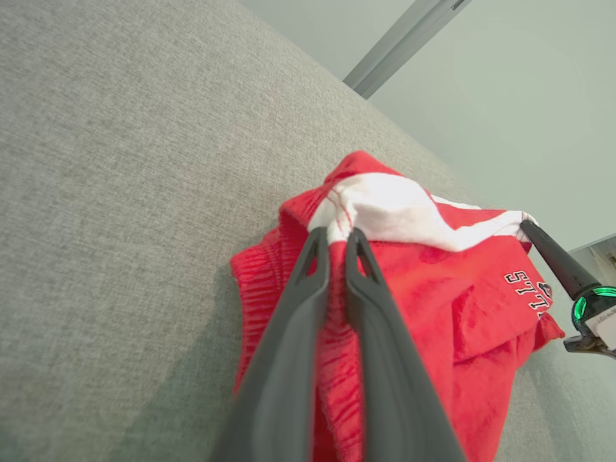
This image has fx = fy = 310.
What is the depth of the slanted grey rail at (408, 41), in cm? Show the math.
Real size ≈ 6.8 cm
Opposite edges: (392, 25), (417, 51)
Size in the image = √((417 − 392)² + (51 − 25)²) = 36 px
Distance from the camera = focal length × real size ÷ size in the image = 310 × 6.8 ÷ 36 = 58.6 cm
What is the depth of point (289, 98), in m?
0.22
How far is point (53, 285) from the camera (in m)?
0.09
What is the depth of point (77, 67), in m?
0.13
